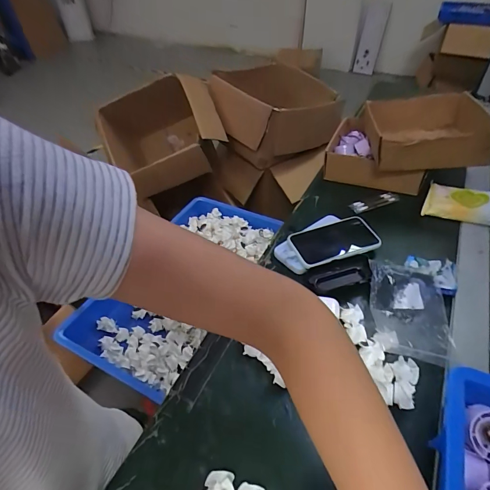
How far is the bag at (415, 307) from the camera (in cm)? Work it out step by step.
Opposite edges: (371, 261), (445, 366)
Physical size across the view: about 18.7 cm
Size in the image = sqrt((445 - 371)^2 + (366 - 261)^2) = 128 px
Focal length: about 330 px
Distance from the camera = focal length * physical size / size in the image = 330 * 18.7 / 128 = 48.2 cm
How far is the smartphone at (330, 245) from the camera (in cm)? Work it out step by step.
Opposite edges: (296, 253), (374, 230)
Physical size across the view: about 14.2 cm
Size in the image = sqrt((374 - 296)^2 + (253 - 230)^2) = 81 px
Distance from the camera = focal length * physical size / size in the image = 330 * 14.2 / 81 = 57.9 cm
